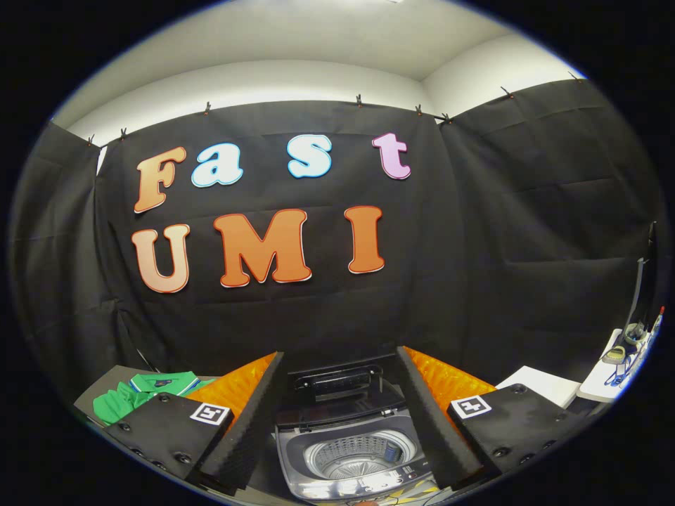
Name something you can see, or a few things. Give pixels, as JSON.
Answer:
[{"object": "white block", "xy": [540, 384]}, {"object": "dark table", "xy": [104, 381]}, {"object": "small grey top-loading washing machine", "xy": [352, 460]}]

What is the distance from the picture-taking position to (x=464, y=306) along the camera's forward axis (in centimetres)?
110.3

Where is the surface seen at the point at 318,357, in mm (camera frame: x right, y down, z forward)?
(-88, 554, 966)

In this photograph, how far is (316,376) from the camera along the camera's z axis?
442 millimetres

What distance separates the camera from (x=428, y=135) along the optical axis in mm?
1098

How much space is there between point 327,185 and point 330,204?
105mm

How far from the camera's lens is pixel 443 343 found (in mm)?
1084

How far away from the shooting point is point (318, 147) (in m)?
0.966

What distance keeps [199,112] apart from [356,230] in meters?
1.133

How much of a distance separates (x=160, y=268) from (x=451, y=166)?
5.324 ft

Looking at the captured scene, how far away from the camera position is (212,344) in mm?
894

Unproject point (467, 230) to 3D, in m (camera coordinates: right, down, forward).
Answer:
(0.691, -0.147, 1.089)

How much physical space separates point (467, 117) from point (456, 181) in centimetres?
48.7

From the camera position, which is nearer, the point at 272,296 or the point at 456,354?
the point at 272,296

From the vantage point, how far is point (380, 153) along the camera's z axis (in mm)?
1027

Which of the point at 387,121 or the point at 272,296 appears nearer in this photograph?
the point at 272,296

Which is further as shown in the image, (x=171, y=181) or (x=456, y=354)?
(x=456, y=354)

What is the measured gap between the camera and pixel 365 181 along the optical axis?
1.010m
